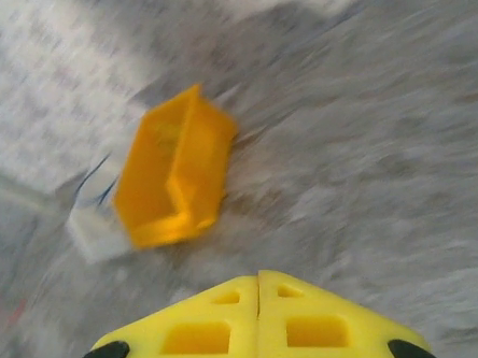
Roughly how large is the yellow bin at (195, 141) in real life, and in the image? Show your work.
Real span ≈ 19.9 cm
Edge pixels: (153, 247), (201, 88)
Span in pixels = √((201 − 153)² + (247 − 88)²) = 166 px
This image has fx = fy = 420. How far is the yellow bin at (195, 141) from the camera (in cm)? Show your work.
Distance from the camera = focal length × real span / span in pixels = 420 × 19.9 / 166 = 50.3 cm
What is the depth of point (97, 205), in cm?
61.9
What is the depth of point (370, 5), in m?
0.489
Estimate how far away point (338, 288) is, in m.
0.330
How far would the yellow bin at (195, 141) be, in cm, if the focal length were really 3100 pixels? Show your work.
Distance from the camera = focal length × real span / span in pixels = 3100 × 19.9 / 166 = 371.6 cm
